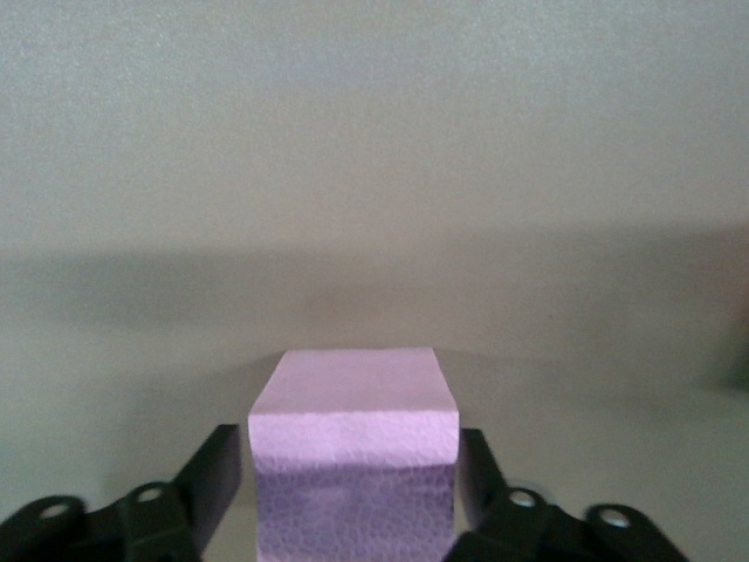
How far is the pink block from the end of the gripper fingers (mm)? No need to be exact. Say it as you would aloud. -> fifty-two millimetres
